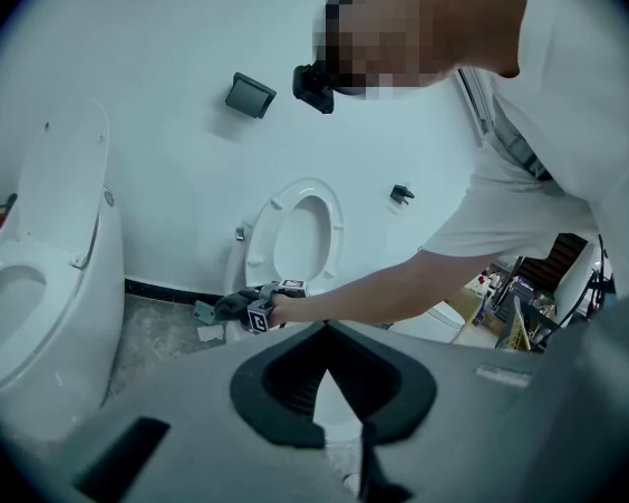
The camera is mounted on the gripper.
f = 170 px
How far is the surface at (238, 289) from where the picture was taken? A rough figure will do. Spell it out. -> fifty-four centimetres
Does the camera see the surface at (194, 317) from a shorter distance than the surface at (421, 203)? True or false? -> true
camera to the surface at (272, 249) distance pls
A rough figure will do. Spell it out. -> fifty-two centimetres
